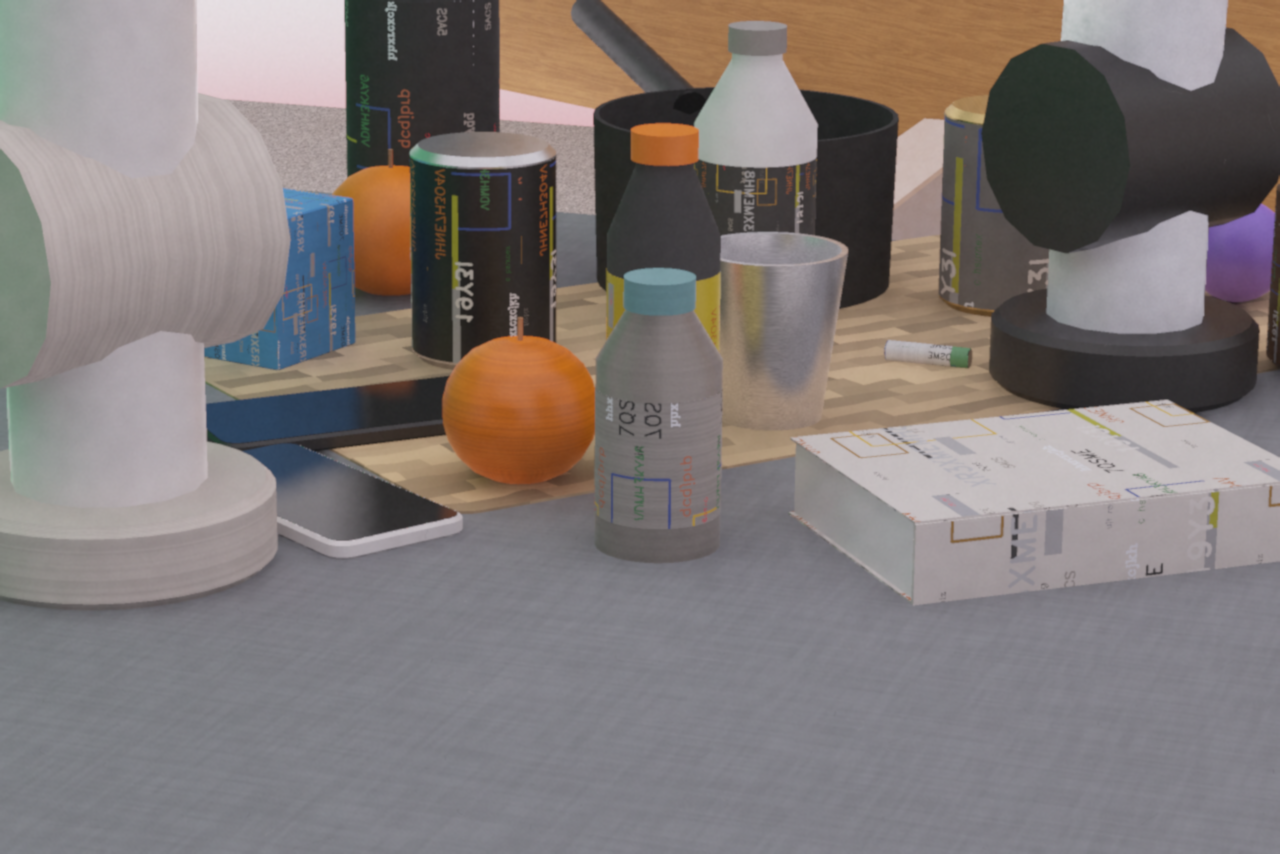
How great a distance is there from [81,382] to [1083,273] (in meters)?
0.53

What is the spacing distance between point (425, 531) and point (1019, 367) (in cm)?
35.9

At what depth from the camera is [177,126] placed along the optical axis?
1.29 metres

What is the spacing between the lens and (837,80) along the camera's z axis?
6.25m

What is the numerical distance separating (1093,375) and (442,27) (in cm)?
45.2

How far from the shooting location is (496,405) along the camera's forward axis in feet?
4.67

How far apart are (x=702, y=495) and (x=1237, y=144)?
37.7cm

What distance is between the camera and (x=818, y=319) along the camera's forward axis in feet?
5.02

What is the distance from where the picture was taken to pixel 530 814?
110.1 cm

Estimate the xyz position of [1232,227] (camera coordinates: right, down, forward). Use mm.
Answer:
(322, -108, 1767)

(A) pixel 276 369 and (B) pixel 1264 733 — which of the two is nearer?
(B) pixel 1264 733

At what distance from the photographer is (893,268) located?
186.7 cm

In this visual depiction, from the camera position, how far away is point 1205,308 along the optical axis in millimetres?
1638

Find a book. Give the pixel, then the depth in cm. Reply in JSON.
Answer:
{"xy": [1040, 500], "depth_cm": 133.0}

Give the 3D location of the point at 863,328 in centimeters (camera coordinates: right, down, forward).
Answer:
(11.9, -5.2, 173.4)

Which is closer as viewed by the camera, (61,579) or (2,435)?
(61,579)

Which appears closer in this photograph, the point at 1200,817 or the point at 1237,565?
the point at 1200,817

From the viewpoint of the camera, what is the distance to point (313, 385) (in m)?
1.61

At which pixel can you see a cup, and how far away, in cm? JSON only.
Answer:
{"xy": [777, 326], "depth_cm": 152.4}
